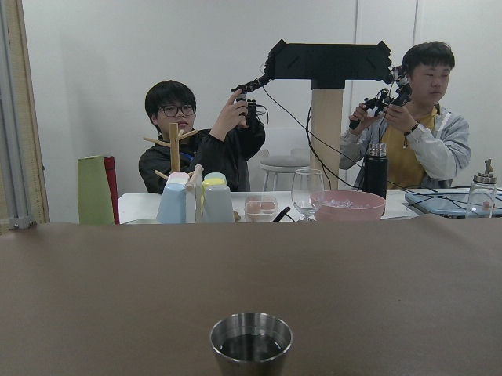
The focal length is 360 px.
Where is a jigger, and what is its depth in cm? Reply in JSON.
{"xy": [252, 342], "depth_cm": 23.0}
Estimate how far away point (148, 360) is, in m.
0.355
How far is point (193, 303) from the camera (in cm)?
45.6
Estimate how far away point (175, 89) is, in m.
1.386
